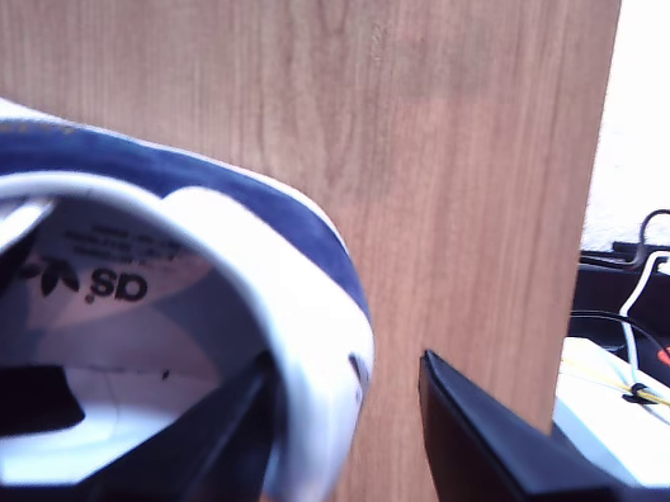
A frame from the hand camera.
[request] Is the spot at x=220, y=103 more remote from the camera than the spot at x=465, y=388? (yes/no)
[reply] yes
[request] The spot at x=295, y=360 and the spot at x=479, y=306: which is further from the camera?
[reply] the spot at x=479, y=306
[request] From where the camera stands, is the spot at x=178, y=297 or the loose shoe located at x=116, y=195 closer?
[reply] the loose shoe located at x=116, y=195
[request] Work out how far the spot at x=381, y=382 is from the camera's viewpoint. Roughly is fine.
[reply] 215 millimetres
[request] distance from camera to the spot at x=486, y=245? Roughly is fine.
[reply] 206 millimetres
